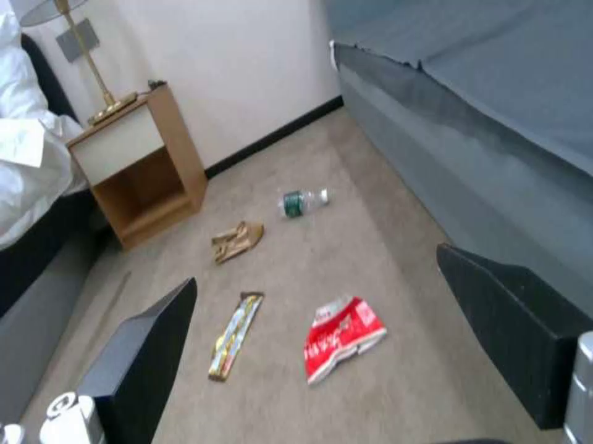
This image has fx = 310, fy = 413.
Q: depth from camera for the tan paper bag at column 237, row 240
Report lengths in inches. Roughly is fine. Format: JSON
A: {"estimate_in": 39}
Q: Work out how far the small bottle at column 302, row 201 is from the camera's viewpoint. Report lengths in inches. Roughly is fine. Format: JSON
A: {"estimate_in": 39}
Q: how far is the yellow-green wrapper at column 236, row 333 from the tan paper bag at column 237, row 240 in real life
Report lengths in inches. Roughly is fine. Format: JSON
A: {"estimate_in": 12}
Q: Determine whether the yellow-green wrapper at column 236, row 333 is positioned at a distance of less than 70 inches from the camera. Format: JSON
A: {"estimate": true}
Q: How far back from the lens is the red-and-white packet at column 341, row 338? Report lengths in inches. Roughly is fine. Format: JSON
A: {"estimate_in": 23}
